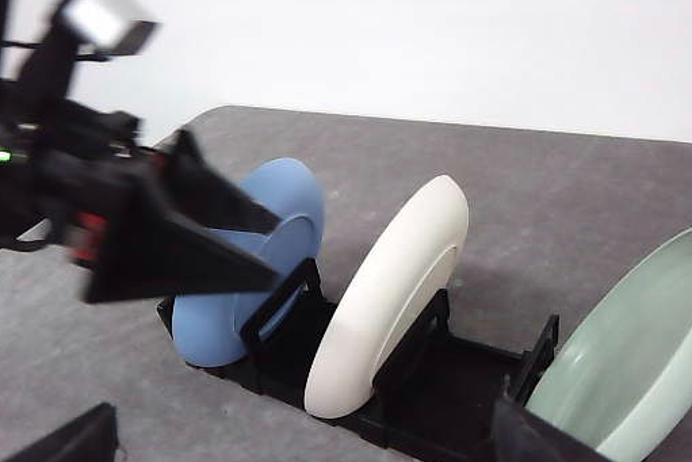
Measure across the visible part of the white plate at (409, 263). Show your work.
Actual span ≈ 18.1 cm
Edge pixels: (309, 413), (461, 190)
Span in pixels = sqrt((461 - 309)^2 + (413 - 190)^2) = 270 px
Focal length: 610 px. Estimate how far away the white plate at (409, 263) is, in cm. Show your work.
Depth = focal length * actual span / span in pixels = 610 * 18.1 / 270 = 40.9 cm
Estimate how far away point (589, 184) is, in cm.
65.8
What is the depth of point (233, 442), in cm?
51.5
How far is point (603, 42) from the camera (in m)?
0.665
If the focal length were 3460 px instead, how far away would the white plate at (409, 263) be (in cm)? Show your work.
Depth = focal length * actual span / span in pixels = 3460 * 18.1 / 270 = 231.9 cm
